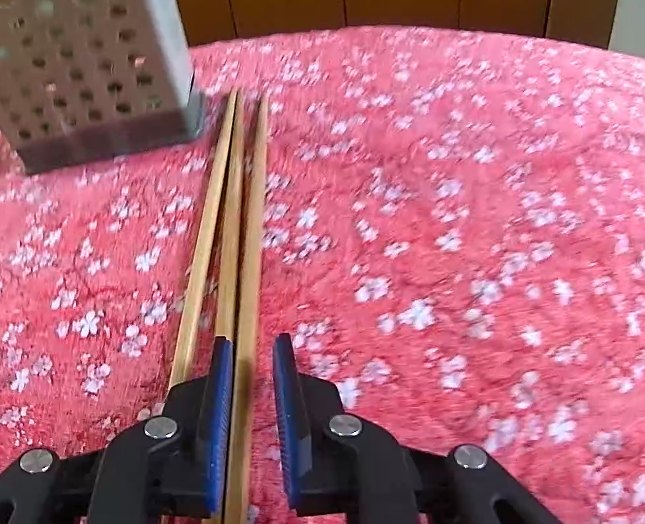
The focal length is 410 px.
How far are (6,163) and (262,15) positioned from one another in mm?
1218

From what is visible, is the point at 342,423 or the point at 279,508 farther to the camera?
the point at 279,508

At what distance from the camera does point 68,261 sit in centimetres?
16.9

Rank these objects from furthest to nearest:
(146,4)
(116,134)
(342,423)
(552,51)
(552,51) > (116,134) > (146,4) > (342,423)

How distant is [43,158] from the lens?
0.212m

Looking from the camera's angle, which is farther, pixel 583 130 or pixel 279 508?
pixel 583 130

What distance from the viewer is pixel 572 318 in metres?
0.144

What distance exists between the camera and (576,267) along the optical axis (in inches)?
6.23

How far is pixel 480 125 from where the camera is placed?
0.730 ft

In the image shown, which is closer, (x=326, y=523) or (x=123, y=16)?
(x=326, y=523)

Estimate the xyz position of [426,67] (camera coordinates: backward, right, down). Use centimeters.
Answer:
(-26.6, 8.0, -13.8)

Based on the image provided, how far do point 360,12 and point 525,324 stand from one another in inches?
53.97

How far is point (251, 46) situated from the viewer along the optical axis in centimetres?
29.4

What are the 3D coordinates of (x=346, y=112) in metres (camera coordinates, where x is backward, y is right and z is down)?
(-0.231, 0.016, -0.088)

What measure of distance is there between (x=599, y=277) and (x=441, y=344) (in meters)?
0.087

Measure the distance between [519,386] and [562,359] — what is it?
0.023 metres

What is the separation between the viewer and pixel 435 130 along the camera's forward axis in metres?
0.219

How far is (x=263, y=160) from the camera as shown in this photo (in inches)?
8.03

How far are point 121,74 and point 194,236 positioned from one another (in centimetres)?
9.9

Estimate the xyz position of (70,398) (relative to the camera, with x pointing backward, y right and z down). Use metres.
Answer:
(-0.130, -0.095, 0.055)

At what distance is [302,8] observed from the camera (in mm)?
1175

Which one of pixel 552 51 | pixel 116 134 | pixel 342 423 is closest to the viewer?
pixel 342 423

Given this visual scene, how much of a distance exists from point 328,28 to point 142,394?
1.404 metres
